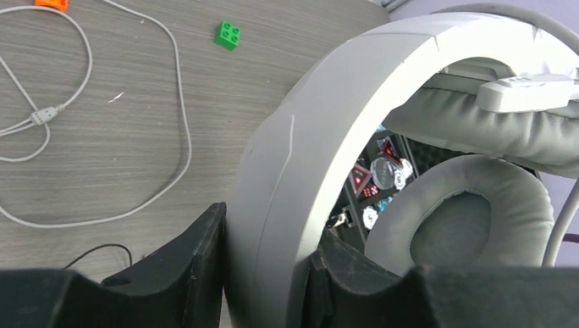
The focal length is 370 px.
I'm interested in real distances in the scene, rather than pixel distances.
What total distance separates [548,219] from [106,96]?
0.45 metres

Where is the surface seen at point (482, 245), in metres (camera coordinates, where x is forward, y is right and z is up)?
(0.178, 0.091, -0.039)

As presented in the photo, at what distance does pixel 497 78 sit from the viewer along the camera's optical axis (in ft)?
0.42

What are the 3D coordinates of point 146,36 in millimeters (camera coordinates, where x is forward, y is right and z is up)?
(492, -198, 176)

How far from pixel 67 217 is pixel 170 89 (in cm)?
21.5

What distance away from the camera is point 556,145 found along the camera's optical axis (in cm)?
13.9

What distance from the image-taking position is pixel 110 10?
1.533ft

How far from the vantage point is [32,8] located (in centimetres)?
40.2

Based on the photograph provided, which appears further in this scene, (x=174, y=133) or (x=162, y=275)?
(x=174, y=133)

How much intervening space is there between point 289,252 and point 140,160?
0.40 metres

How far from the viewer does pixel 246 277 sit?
0.334 feet

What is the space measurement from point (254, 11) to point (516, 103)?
593 mm

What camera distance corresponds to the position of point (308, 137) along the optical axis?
9.7 centimetres

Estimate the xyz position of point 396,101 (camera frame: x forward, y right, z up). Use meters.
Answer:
(0.097, 0.027, 0.016)

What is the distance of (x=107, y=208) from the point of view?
40.6 centimetres

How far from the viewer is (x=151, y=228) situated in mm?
434

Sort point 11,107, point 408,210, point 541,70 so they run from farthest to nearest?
point 11,107, point 408,210, point 541,70

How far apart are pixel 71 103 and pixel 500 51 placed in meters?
0.43

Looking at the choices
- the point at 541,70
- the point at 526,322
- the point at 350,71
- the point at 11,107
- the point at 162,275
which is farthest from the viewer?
the point at 11,107

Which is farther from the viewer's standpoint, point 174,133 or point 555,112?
point 174,133

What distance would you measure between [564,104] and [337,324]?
0.365 feet

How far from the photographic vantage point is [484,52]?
0.12 m

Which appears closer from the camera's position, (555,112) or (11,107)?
(555,112)
